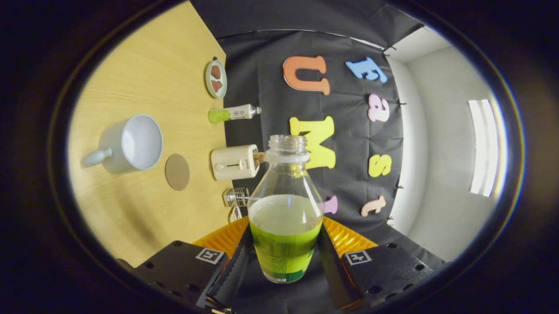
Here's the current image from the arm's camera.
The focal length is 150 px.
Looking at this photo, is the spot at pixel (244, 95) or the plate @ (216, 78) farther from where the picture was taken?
The spot at pixel (244, 95).

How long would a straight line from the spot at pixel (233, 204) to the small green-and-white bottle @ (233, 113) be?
Approximately 43.8 cm.

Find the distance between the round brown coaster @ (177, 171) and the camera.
Approximately 33.1 cm.

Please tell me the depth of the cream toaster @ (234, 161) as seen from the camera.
Approximately 50.4 cm.

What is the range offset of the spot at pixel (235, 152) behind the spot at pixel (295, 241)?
Approximately 41.5 cm.

